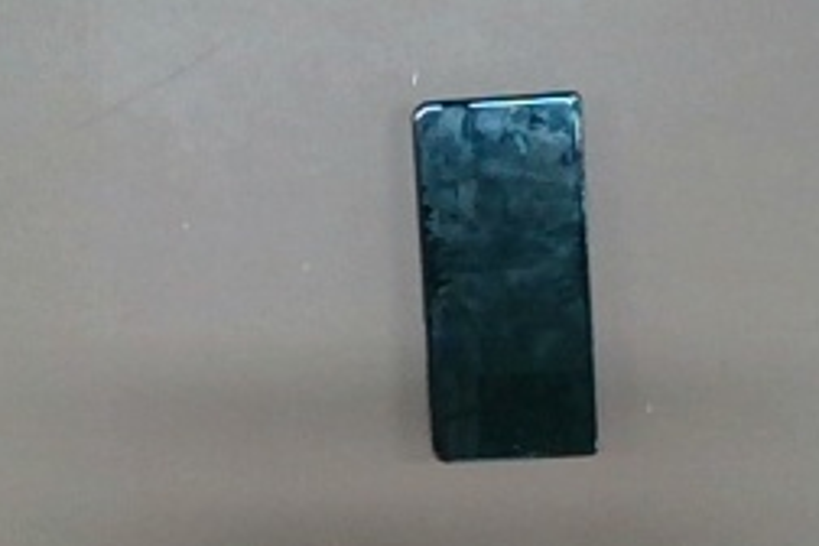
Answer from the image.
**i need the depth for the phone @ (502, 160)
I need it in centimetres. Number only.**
53.2

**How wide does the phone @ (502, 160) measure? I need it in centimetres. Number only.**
6.9

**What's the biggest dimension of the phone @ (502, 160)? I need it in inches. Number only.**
6.0

